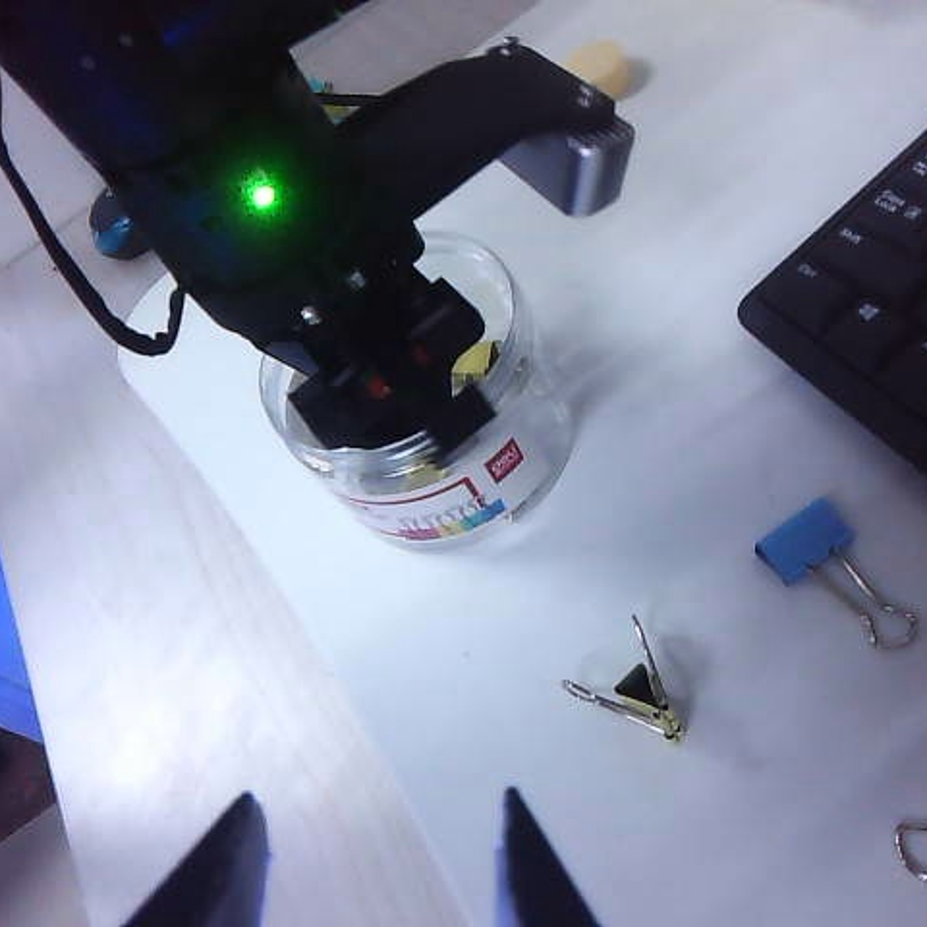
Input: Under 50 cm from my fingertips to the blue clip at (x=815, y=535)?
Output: yes
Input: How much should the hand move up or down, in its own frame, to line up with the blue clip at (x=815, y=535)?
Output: down: 8.0 cm
